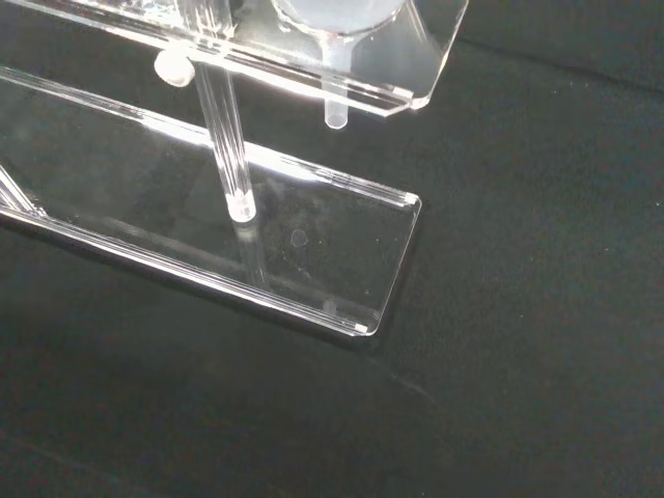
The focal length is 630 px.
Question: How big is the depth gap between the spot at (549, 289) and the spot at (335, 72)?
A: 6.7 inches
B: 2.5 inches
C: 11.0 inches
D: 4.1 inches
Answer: A

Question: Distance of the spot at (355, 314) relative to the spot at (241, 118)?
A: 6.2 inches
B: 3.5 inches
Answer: A

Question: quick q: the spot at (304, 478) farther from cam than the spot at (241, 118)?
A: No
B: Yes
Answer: A

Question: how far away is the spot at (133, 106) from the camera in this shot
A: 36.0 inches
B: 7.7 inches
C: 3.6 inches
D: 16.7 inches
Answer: D

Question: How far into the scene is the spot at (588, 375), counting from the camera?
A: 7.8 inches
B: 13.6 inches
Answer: B

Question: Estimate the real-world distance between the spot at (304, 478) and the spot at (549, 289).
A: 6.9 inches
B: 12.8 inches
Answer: A

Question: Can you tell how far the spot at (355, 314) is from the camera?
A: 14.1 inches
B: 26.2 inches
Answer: A

